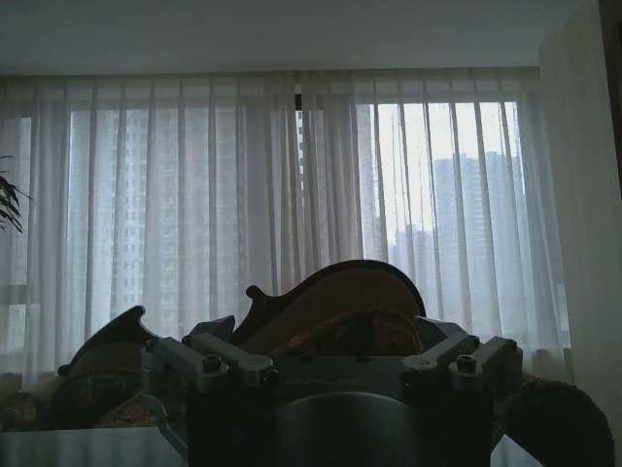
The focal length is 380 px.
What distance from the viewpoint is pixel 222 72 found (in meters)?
2.428

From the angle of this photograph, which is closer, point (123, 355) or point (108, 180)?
point (123, 355)

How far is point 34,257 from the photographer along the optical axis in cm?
233.7

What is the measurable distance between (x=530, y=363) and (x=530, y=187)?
111.4 centimetres

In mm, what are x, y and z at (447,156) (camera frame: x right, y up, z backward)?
(922, 526, -2481)

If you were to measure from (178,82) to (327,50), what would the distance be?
1023 millimetres

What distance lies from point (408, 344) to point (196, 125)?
186.1cm

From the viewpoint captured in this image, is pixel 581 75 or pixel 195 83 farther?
pixel 195 83

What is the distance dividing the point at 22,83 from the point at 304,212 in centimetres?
201.7

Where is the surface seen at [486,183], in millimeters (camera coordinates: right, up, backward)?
(1172, 346, -2467)

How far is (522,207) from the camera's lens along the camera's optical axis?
8.059ft

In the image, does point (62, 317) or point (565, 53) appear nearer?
point (565, 53)

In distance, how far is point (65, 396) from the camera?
1.427 metres

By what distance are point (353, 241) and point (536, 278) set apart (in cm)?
119.8

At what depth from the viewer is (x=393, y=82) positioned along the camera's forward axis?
2534 mm

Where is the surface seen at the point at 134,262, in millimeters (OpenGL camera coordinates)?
(-1060, -158, -2330)

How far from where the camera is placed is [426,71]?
254.5cm

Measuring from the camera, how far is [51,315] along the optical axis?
2301 millimetres

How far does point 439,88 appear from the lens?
8.317ft

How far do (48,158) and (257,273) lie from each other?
1533 millimetres

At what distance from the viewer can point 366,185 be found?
2452 millimetres
